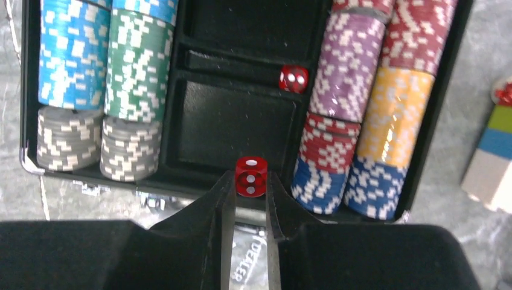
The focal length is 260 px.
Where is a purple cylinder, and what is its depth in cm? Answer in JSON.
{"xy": [354, 31], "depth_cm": 16.9}
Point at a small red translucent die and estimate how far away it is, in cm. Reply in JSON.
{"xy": [251, 169], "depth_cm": 14.4}
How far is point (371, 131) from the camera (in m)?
0.19
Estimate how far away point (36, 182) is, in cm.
22.5
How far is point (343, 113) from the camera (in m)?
0.18
